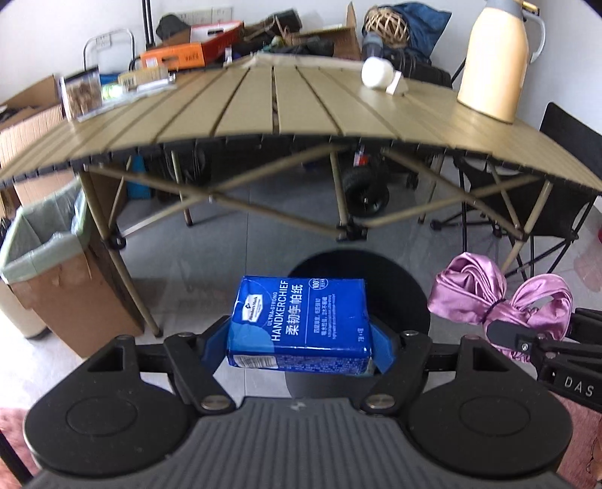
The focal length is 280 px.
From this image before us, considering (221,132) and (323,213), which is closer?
(221,132)

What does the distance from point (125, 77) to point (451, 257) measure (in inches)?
43.07

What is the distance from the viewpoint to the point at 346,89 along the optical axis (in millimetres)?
418

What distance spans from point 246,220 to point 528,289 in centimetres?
87.6

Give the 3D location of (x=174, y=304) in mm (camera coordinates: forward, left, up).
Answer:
(685, 331, -141)

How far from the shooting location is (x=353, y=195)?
92.5cm

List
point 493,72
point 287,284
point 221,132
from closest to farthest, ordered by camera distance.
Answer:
point 287,284 → point 221,132 → point 493,72

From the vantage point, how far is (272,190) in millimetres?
1083

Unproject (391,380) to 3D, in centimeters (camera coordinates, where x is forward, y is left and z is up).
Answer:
(6.8, -2.5, -3.5)

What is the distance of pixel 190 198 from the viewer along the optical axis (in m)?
0.373

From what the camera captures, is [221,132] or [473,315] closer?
[473,315]

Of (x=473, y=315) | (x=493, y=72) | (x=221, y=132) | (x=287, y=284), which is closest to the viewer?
(x=287, y=284)

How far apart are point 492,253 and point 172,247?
1138mm

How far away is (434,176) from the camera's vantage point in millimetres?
355

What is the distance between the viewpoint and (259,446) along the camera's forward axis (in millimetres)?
45

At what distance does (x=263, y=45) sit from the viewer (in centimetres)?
68.9

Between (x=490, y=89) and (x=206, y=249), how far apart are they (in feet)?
2.842

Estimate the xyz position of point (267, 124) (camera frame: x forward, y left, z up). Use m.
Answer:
(0.252, 0.032, 0.123)

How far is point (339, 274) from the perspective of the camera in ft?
1.600

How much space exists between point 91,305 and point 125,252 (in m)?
0.392

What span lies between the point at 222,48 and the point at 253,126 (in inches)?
27.86

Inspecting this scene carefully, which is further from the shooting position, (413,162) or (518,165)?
(413,162)

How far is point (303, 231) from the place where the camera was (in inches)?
35.94
